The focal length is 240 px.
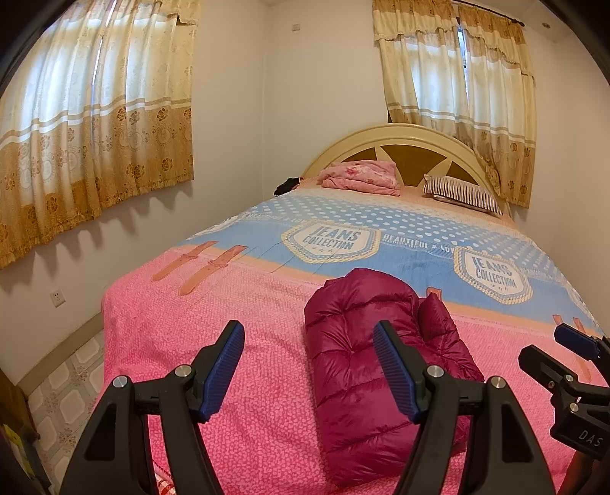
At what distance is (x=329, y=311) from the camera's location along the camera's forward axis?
13.80 inches

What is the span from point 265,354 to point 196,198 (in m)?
1.612

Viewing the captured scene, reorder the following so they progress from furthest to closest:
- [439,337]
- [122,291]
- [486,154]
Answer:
[486,154] > [122,291] > [439,337]

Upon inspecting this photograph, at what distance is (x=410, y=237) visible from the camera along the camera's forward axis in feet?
2.689

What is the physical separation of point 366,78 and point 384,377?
85.78 inches

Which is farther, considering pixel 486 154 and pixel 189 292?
pixel 486 154

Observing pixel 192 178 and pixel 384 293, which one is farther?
pixel 192 178

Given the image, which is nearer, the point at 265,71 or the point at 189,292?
the point at 189,292

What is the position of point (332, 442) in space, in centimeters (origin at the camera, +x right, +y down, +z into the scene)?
(2.7, 20.2, 20.6)

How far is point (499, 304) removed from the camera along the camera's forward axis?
462mm

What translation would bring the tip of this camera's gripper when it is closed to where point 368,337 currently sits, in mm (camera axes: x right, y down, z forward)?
(84, 68, 173)

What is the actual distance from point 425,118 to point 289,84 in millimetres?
1298

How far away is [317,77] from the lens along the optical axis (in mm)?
1659

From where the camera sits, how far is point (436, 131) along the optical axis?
146.1cm

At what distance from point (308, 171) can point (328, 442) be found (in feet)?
6.998

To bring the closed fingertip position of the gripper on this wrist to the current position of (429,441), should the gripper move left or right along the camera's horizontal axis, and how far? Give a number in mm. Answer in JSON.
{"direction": "right", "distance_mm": 33}

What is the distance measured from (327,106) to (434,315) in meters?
2.073

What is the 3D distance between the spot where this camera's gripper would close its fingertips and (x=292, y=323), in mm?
310

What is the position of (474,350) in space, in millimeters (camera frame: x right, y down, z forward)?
(321, 169, 346)

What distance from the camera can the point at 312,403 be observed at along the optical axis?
28.8cm

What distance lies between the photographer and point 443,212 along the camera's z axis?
46.66 inches

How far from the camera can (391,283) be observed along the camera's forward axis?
1.172 feet

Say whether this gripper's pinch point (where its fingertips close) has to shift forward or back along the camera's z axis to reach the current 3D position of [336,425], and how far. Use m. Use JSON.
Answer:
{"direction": "forward", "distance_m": 0.085}

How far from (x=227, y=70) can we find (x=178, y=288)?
194.3 cm

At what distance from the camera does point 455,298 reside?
0.494 m

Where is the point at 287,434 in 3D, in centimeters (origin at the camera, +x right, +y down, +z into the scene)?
(-2.7, 22.5, 24.6)

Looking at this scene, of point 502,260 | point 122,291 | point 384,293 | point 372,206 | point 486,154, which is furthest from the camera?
point 486,154
